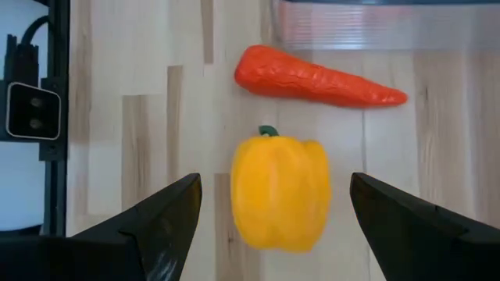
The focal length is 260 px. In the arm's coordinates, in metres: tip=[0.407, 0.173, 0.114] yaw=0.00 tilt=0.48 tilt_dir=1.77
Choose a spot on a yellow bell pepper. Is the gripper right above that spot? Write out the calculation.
Yellow bell pepper: at (279, 191)
Where the gripper would land: (278, 180)
Offset right in the image ≈ 0.000 m
Offset up in the image ≈ -0.006 m
Image right, in the arm's axes = (cos(yaw), sin(yaw)) = (cos(0.00), sin(0.00)) = (1.000, 0.000)
Image up, in the arm's axes = (-sin(yaw), cos(yaw)) = (0.000, 1.000)
Move = offset right * image right + offset up * image up = 0.000 * (1.000, 0.000) + (-0.006) * (0.000, 1.000) = (0.000, -0.006) m
Target = tip + move = (0.407, 0.173) + (0.000, -0.006) = (0.407, 0.167) m
Length of the move = sqrt(0.000^2 + (-0.006)^2) = 0.006 m
Lined up (within 0.02 m)? 0.006 < 0.02, so yes
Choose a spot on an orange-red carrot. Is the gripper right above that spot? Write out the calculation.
Orange-red carrot: at (317, 76)
Where the gripper would land: (278, 180)
Offset right in the image ≈ 0.031 m
Offset up in the image ≈ 0.080 m
Image right, in the arm's axes = (cos(yaw), sin(yaw)) = (cos(0.00), sin(0.00)) = (1.000, 0.000)
Image up, in the arm's axes = (-sin(yaw), cos(yaw)) = (0.000, 1.000)
Move = offset right * image right + offset up * image up = 0.031 * (1.000, 0.000) + 0.080 * (0.000, 1.000) = (0.031, 0.080) m
Target = tip + move = (0.407, 0.173) + (0.031, 0.080) = (0.438, 0.253) m
Length of the move = sqrt(0.031^2 + 0.080^2) = 0.086 m
Lined up (within 0.02 m)? 0.086 >= 0.02, so no
